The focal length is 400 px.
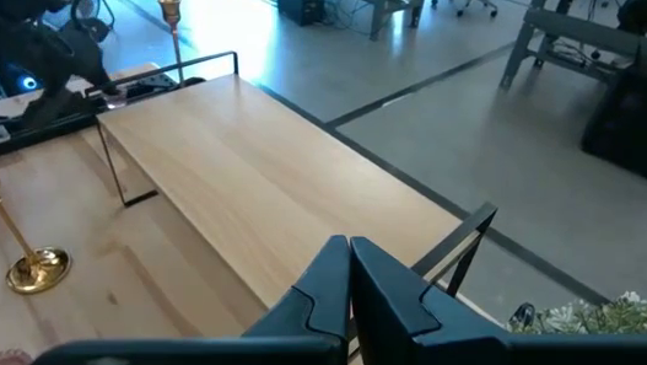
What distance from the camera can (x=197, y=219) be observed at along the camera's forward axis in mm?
353

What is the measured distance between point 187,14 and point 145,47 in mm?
777

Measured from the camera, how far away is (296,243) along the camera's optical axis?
341mm

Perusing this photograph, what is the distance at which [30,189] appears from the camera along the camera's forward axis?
1.867 feet

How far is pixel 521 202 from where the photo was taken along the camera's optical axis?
76.79 inches

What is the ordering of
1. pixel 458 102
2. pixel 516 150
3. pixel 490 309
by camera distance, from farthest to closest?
pixel 458 102 → pixel 516 150 → pixel 490 309

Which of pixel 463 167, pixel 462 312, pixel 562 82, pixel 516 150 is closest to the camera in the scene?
pixel 462 312

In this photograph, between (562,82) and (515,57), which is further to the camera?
(562,82)

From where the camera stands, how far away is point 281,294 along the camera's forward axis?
0.991ft

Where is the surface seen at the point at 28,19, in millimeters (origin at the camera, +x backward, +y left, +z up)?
(-464, 348, 193)

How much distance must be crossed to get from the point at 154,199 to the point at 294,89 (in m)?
2.198

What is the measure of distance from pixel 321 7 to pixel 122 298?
3482mm

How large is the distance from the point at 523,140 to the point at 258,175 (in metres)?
2.345

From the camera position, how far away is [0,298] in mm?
434

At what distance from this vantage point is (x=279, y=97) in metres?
2.575

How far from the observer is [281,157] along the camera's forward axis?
433 millimetres

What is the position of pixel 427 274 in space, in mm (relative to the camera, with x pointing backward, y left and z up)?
(-289, -76, -67)

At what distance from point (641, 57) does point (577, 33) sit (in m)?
0.436

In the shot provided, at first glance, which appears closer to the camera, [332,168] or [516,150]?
[332,168]

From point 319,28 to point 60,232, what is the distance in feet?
10.890

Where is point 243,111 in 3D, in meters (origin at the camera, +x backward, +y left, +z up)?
(-0.501, 0.100, 0.089)

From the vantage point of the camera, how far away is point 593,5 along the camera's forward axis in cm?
292.8

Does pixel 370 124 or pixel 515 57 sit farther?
pixel 515 57
